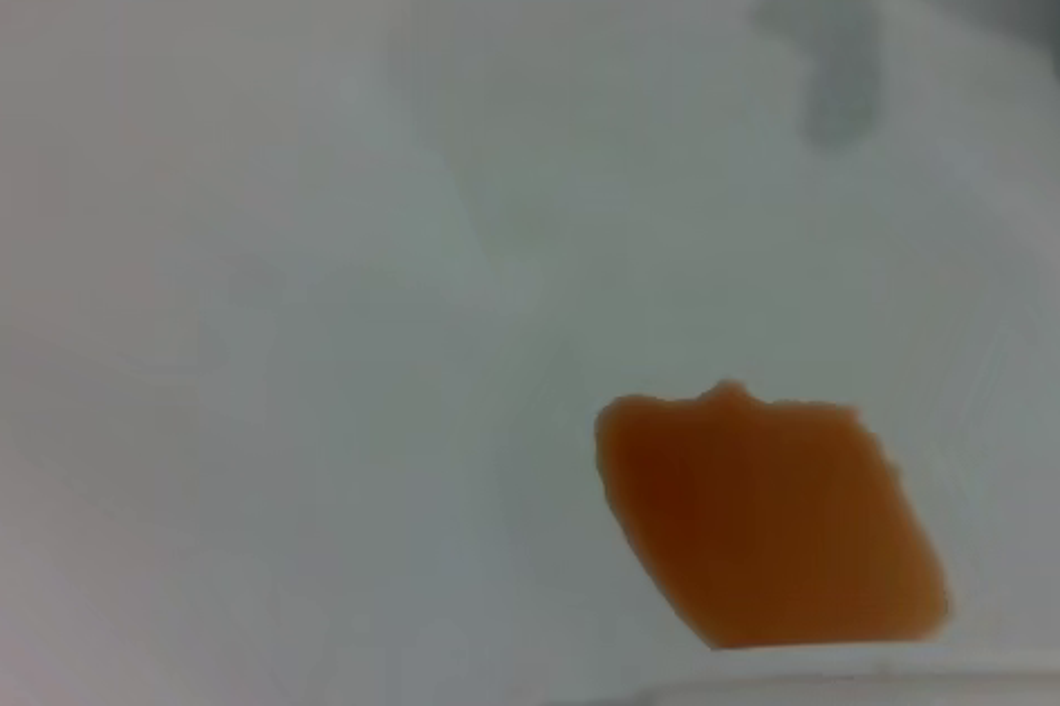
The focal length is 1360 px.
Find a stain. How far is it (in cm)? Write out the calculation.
Pixel: (776, 527)
Opposite edges: (616, 521), (910, 506)
Size in the image = √((910 - 616)² + (521 - 506)²) = 294 px
Real size ≈ 5.1 cm
Distance from the camera = focal length × real size / size in the image = 1360 × 5.1 / 294 = 23.6 cm
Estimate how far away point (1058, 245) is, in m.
0.265
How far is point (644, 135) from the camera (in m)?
0.268
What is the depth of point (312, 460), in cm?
23.3
